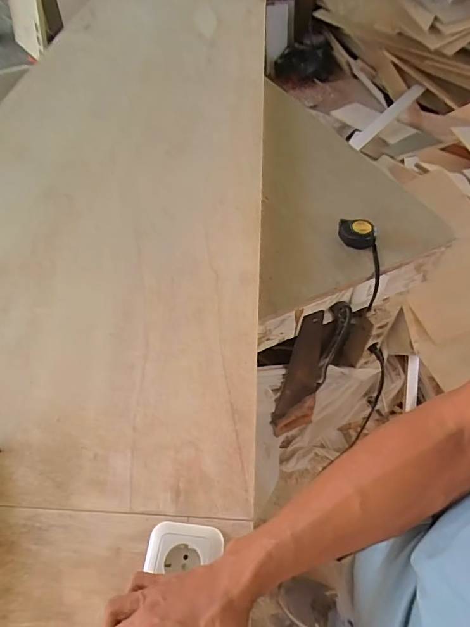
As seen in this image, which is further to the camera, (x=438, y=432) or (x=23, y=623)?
(x=23, y=623)

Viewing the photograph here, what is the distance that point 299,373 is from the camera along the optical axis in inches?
37.77

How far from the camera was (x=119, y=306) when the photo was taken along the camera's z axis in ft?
2.182

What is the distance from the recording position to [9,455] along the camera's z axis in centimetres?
52.0

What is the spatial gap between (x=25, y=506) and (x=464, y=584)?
450mm

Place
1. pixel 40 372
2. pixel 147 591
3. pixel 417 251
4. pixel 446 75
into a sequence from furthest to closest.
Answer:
1. pixel 446 75
2. pixel 417 251
3. pixel 40 372
4. pixel 147 591

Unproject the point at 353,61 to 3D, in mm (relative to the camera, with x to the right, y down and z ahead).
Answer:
(655, -1392, 2297)

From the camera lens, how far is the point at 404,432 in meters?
0.353

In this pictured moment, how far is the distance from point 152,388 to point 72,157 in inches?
24.75

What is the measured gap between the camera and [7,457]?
51.8 cm

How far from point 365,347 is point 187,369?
546 mm

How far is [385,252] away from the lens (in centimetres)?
76.4

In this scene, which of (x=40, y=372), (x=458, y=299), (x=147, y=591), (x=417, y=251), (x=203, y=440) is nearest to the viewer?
(x=147, y=591)

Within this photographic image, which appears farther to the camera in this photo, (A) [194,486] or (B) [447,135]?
(B) [447,135]

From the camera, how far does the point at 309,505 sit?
1.211 ft

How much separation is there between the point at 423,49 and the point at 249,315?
1708 mm

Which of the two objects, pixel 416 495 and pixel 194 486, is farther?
pixel 194 486

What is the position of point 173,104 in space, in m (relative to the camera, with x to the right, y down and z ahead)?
(-0.157, -0.536, 1.069)

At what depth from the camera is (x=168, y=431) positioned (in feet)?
1.770

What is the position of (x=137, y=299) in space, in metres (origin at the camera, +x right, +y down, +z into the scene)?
(-0.158, -0.023, 0.671)

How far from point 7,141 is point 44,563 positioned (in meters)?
0.905

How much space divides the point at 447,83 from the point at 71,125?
1585 mm

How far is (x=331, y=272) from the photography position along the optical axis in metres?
0.750
